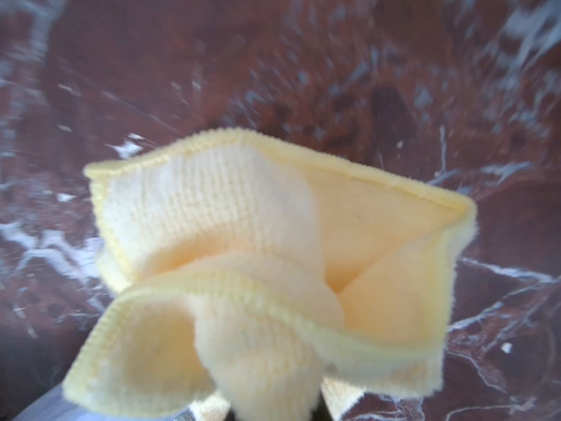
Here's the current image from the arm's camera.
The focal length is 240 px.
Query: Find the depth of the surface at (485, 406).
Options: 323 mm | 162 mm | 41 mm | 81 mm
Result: 162 mm
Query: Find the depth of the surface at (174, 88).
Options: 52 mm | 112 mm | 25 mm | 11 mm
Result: 112 mm
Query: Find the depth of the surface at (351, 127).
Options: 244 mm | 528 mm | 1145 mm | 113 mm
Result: 113 mm
